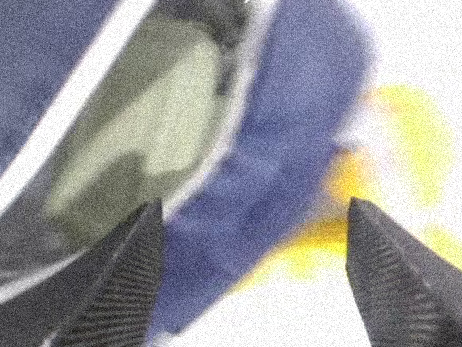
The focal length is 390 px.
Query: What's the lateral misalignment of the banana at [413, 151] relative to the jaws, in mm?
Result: Right 86 mm.
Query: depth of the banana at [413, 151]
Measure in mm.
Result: 206 mm.
